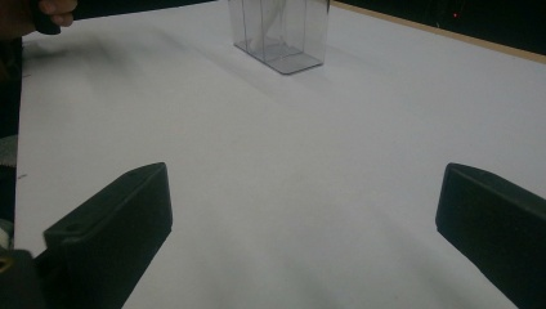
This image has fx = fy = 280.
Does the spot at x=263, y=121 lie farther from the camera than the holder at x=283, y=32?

No

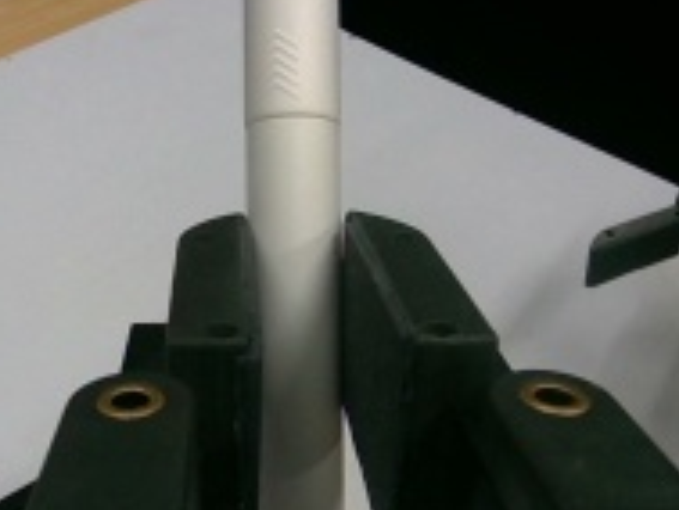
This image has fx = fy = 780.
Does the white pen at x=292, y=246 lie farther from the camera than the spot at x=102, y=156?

No

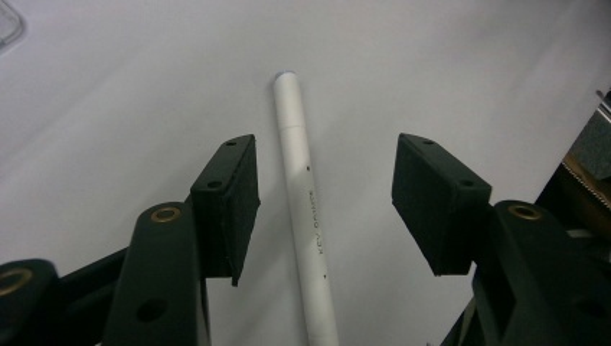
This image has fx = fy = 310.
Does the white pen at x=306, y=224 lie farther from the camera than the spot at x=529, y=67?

No

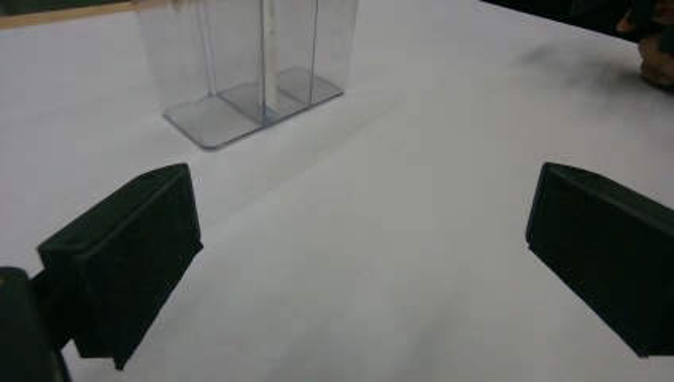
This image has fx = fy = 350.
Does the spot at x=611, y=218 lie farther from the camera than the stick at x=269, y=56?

No

